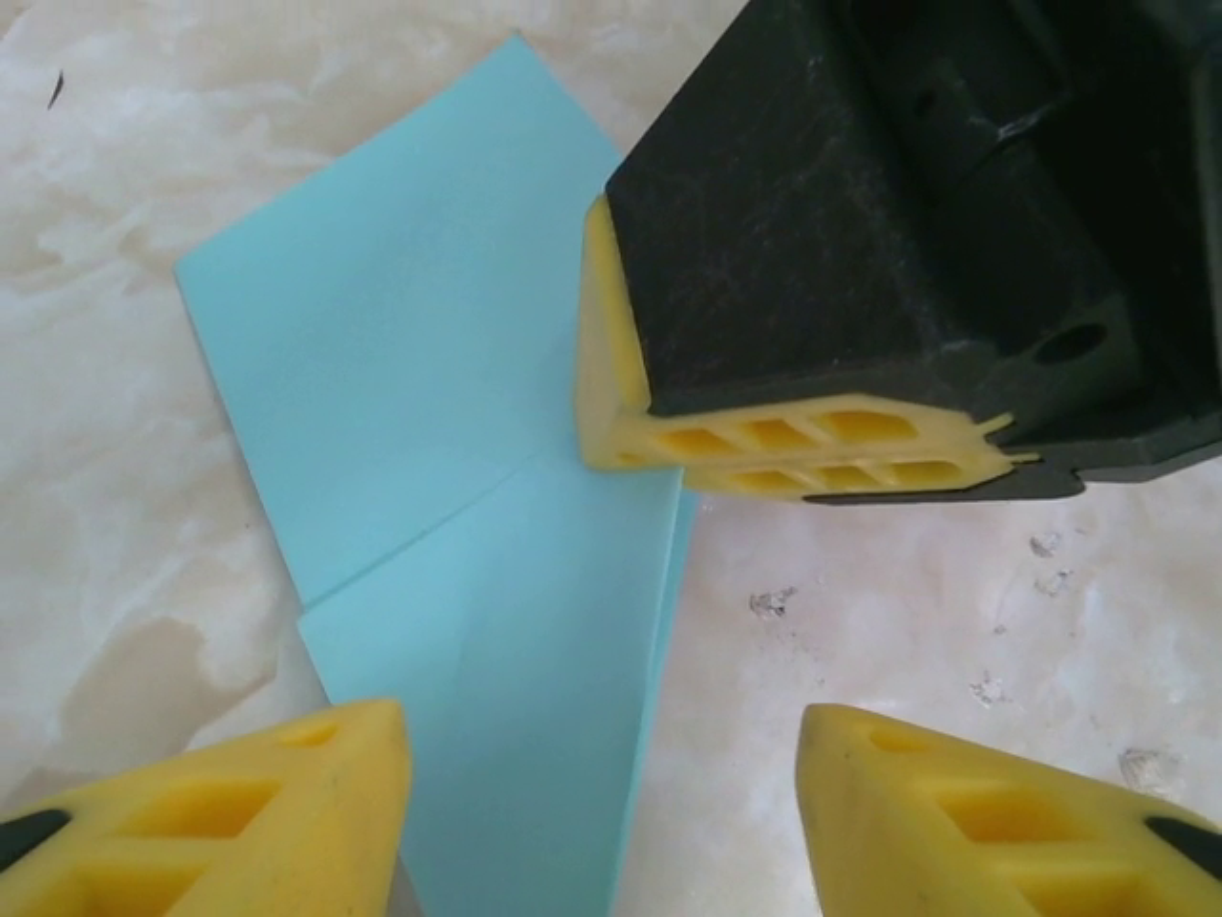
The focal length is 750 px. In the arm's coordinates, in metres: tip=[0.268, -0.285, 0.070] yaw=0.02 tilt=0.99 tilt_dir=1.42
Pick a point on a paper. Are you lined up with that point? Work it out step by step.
Paper: pixel (384, 316)
Where the gripper would land if lowered vertically: (528, 787)
Error right in the image ≈ -0.041 m
Error up in the image ≈ 0.099 m
Image right, in the arm's axes = (cos(yaw), sin(yaw)) = (cos(0.02), sin(0.02)) = (1.000, 0.020)
Image up, in the arm's axes = (-sin(yaw), cos(yaw)) = (-0.020, 1.000)
Move = error right * image right + error up * image up = -0.041 * (1.000, 0.020) + 0.099 * (-0.020, 1.000) = (-0.043, 0.098) m
Target = tip + move = (0.268, -0.285) + (-0.043, 0.098) = (0.225, -0.187) m
Length of the move = sqrt((-0.043)^2 + 0.098^2) = 0.107 m
Lined up (within 0.02 m)? 0.107 >= 0.02, so no
